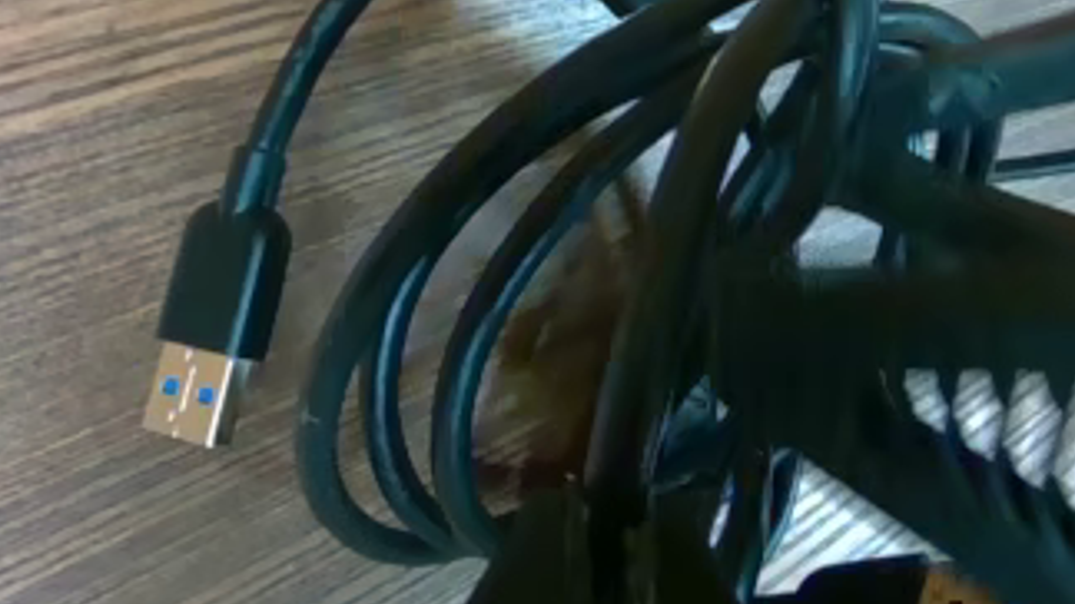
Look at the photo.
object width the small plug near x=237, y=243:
16 millimeters.
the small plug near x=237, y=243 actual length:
34 millimeters.
